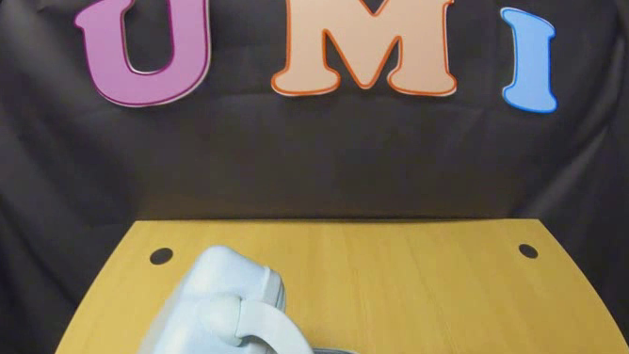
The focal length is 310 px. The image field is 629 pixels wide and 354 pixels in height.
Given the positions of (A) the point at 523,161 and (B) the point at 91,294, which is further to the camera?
(A) the point at 523,161

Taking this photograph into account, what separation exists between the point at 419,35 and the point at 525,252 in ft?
1.914

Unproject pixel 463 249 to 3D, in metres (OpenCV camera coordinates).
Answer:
(0.327, 0.166, 0.581)

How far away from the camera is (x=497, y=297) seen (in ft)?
1.475

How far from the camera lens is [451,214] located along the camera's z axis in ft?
2.226

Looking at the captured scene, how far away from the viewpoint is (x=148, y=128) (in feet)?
1.728

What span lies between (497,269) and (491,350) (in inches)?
8.69

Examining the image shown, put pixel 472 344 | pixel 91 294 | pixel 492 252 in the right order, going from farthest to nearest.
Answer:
pixel 492 252 → pixel 91 294 → pixel 472 344

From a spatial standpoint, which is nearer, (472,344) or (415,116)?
(472,344)

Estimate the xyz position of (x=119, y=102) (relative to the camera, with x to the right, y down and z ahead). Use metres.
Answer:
(-0.373, -0.189, 0.486)

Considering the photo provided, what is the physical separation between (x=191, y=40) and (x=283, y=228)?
18.64 inches

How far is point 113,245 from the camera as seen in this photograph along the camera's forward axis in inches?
26.34

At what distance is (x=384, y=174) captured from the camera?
2.024 feet

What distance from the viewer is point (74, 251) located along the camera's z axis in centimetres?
63.3

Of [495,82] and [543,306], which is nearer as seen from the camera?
[543,306]

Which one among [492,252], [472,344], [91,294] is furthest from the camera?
[492,252]

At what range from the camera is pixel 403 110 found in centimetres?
54.8

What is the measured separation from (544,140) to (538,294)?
41.3 cm

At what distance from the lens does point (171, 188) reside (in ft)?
2.004

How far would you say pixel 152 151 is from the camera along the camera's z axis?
555 mm

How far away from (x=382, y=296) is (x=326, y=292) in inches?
3.94

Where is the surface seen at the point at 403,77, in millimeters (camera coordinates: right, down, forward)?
(159, -215, 516)

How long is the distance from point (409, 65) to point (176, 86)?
41.3 centimetres
